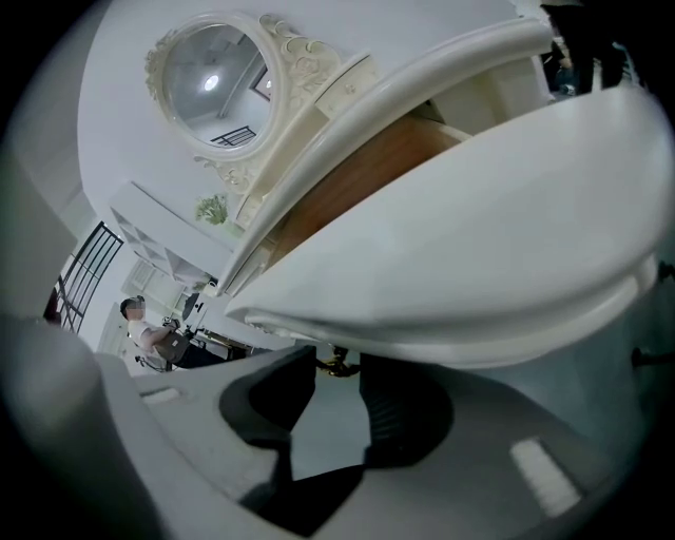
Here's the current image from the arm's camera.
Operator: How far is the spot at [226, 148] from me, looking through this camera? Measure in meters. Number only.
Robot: 0.481
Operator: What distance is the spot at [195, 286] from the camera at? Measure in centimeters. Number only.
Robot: 141.8
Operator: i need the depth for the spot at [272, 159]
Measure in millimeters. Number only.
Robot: 421
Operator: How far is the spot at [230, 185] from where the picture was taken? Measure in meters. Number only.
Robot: 0.602
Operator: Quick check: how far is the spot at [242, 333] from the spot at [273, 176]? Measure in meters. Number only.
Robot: 1.199
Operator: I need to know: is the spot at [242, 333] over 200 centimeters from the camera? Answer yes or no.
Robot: No.
